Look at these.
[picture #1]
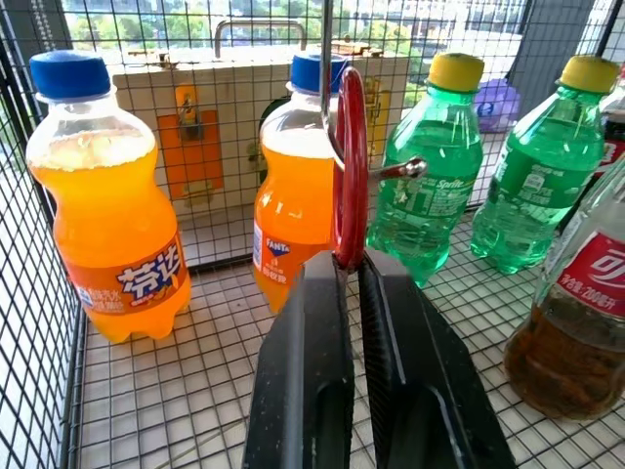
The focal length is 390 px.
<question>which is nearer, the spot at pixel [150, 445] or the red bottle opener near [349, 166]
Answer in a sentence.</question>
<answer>Of the two, the spot at pixel [150, 445] and the red bottle opener near [349, 166], the one nearest the camera is the red bottle opener near [349, 166].</answer>
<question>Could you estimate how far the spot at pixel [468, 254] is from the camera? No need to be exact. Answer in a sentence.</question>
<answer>The spot at pixel [468, 254] is at a depth of 354 millimeters.</answer>
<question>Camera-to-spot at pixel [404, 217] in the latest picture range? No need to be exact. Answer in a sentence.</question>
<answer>The camera sees the spot at pixel [404, 217] in the latest picture at a depth of 272 millimeters.</answer>
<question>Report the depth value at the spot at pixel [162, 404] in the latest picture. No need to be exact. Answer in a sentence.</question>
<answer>The z-distance from the camera to the spot at pixel [162, 404] in the latest picture is 217 millimeters.</answer>
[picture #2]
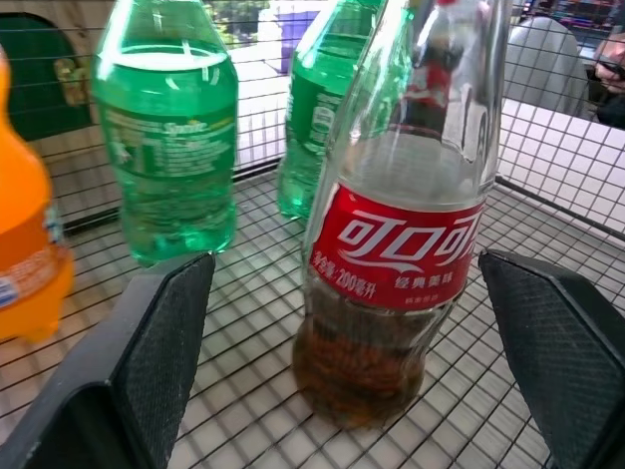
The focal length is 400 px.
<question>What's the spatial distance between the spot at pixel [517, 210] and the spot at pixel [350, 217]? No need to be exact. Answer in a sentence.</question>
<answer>The spot at pixel [350, 217] lies at a distance from the spot at pixel [517, 210] of about 259 millimeters.</answer>
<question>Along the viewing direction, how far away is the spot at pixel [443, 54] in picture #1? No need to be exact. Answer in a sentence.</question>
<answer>The depth of the spot at pixel [443, 54] in picture #1 is 236 millimeters.</answer>
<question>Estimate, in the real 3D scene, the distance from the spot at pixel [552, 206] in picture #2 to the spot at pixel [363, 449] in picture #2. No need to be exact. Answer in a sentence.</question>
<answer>The straight-line distance between the spot at pixel [552, 206] in picture #2 and the spot at pixel [363, 449] in picture #2 is 266 millimeters.</answer>
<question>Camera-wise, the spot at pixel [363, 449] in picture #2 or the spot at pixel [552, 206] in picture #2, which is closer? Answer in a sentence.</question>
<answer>Between the spot at pixel [363, 449] in picture #2 and the spot at pixel [552, 206] in picture #2, the one more in the foreground is the spot at pixel [363, 449] in picture #2.</answer>
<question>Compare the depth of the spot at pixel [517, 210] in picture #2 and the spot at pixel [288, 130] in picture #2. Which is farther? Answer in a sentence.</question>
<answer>Between the spot at pixel [517, 210] in picture #2 and the spot at pixel [288, 130] in picture #2, the more distant from the lens is the spot at pixel [517, 210] in picture #2.</answer>
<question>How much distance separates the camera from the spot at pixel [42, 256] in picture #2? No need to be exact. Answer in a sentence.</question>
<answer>The estimated depth of the spot at pixel [42, 256] in picture #2 from the camera is 160 millimeters.</answer>
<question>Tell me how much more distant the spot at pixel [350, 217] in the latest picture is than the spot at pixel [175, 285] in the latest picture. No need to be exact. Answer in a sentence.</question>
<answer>The distance from the camera to the spot at pixel [350, 217] in the latest picture minus the distance to the spot at pixel [175, 285] in the latest picture comes out to 35 millimeters.</answer>
